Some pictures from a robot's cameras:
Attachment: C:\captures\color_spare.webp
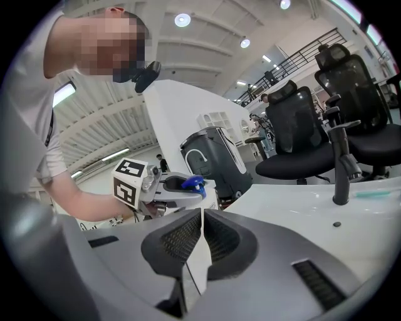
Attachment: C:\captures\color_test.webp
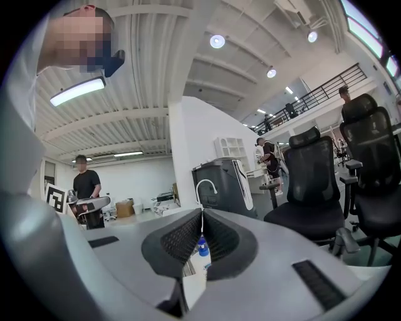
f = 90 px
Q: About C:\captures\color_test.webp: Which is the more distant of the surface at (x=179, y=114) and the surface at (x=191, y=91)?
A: the surface at (x=191, y=91)
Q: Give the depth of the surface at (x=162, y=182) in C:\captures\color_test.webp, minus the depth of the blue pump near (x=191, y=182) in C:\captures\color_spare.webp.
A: 4.02 metres
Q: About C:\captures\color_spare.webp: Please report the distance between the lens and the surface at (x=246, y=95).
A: approx. 5.38 metres
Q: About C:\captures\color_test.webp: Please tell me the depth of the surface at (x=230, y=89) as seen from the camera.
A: approx. 5.35 metres
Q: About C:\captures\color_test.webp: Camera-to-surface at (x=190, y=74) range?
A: approx. 3.98 metres
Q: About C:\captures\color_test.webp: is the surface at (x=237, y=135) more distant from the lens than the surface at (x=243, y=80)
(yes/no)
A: no
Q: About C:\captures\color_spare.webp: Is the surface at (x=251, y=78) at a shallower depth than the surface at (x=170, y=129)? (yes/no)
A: no
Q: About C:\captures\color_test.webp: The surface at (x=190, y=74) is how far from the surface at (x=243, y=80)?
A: approx. 3.48 metres
